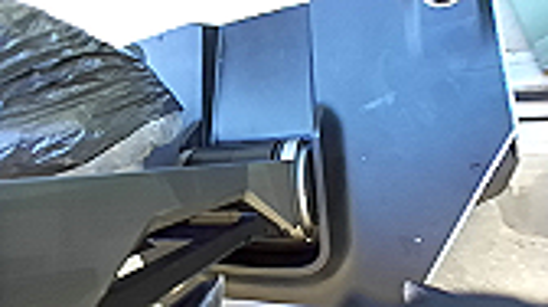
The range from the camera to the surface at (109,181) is 138 mm.
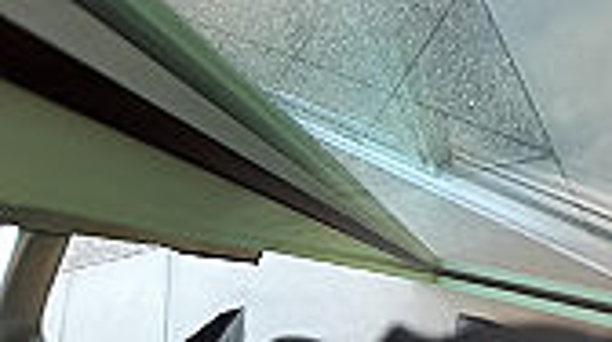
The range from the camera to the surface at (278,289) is 1248 mm.
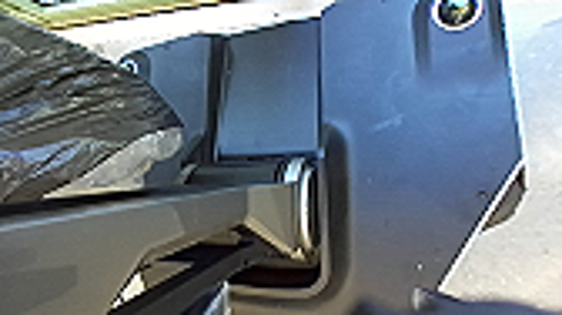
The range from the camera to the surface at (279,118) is 489 mm.
